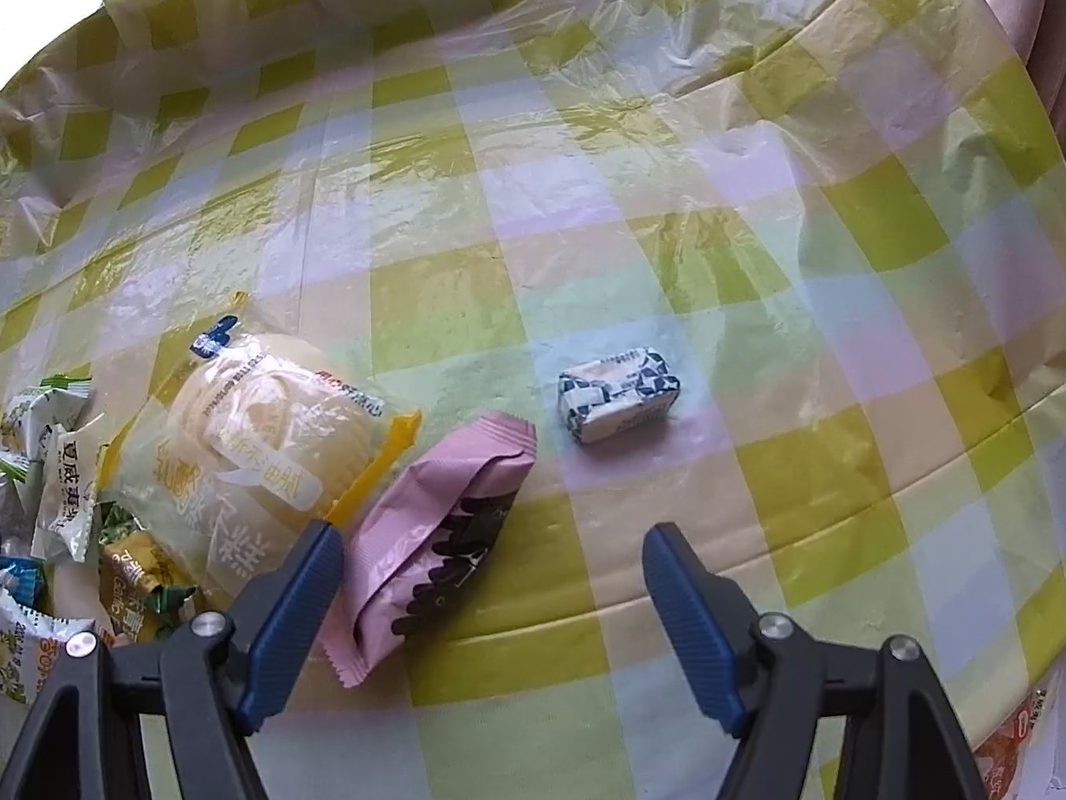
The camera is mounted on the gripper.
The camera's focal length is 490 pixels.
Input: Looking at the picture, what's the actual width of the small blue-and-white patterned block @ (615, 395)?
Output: 0.023 meters
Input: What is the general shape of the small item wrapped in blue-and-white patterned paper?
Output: It is roughly a rectangular block.
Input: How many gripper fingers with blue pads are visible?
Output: Two gripper fingers
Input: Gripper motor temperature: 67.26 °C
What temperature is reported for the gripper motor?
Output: The reported gripper motor temperature is 67.26 °C.
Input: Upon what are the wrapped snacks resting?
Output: A checked plastic tablecloth
